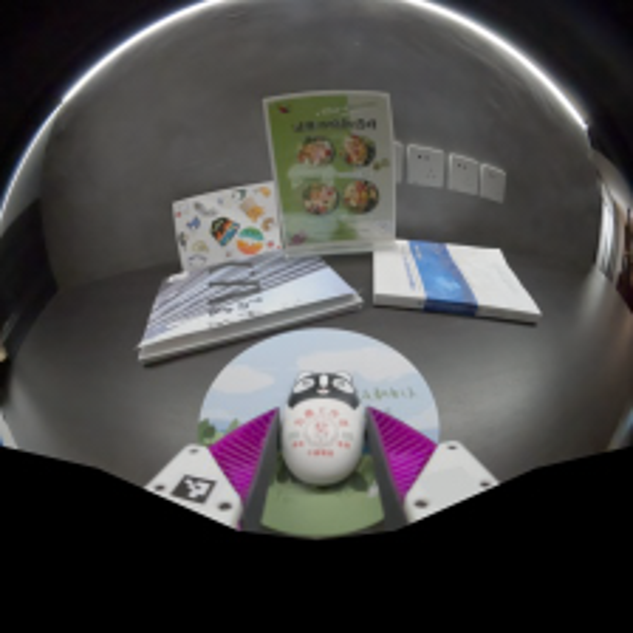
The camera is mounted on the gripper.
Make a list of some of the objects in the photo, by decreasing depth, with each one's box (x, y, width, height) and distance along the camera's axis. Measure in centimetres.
1. white card with stickers: [172, 181, 111, 90], 44.5 cm
2. white wall socket: [480, 164, 26, 39], 42.4 cm
3. white wall socket: [449, 155, 31, 40], 42.3 cm
4. white wall socket: [407, 144, 37, 43], 42.0 cm
5. green menu sign: [263, 90, 133, 164], 35.1 cm
6. blue and white book: [373, 240, 170, 82], 35.1 cm
7. blue and white book: [138, 252, 224, 113], 33.1 cm
8. round mouse pad: [198, 328, 240, 209], 24.0 cm
9. white card with stickers: [144, 444, 99, 84], 7.0 cm

